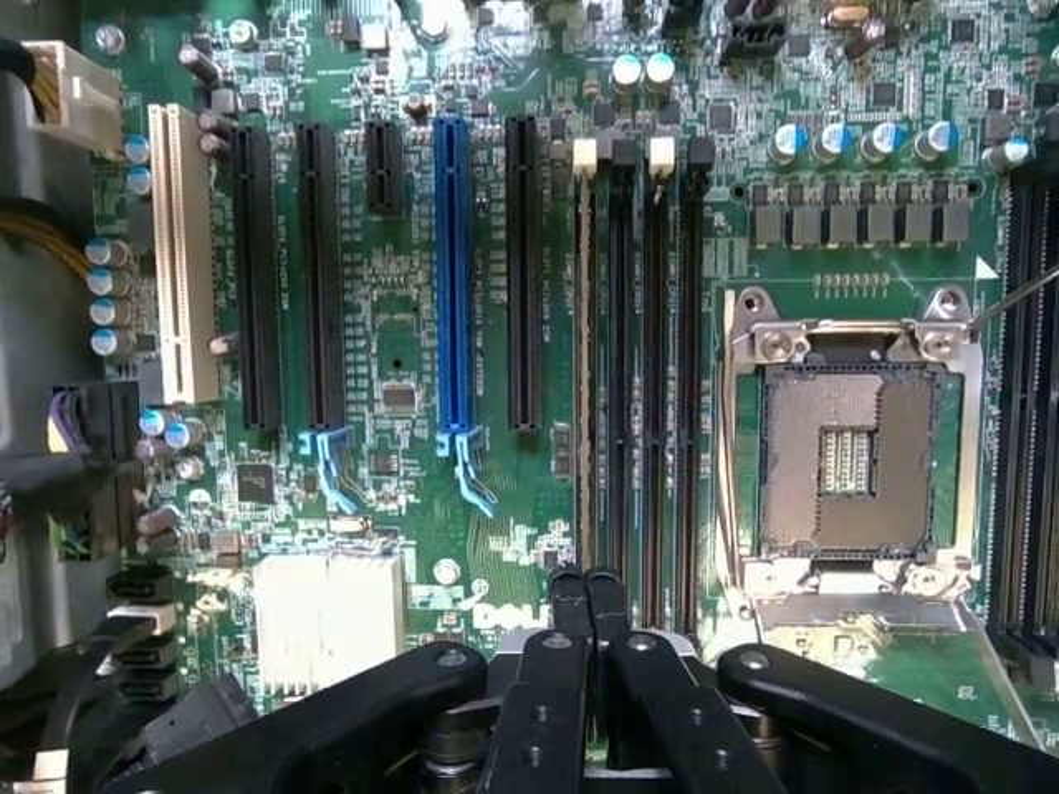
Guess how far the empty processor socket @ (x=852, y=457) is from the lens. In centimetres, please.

19.3 centimetres from the camera.

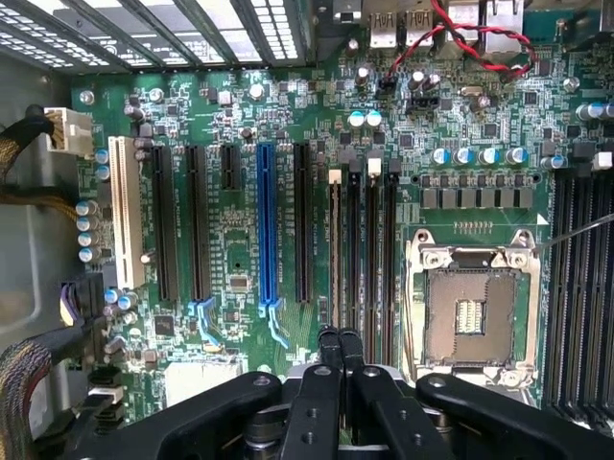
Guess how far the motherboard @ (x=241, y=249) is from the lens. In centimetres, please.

22.3 centimetres from the camera.

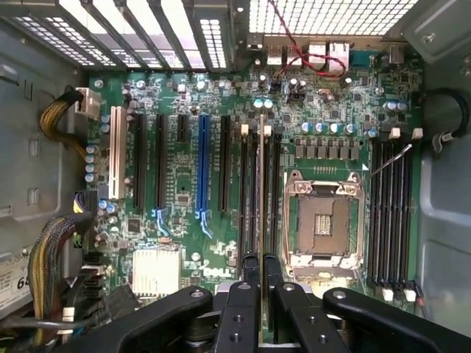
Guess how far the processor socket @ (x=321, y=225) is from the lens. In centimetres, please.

27.6 centimetres from the camera.

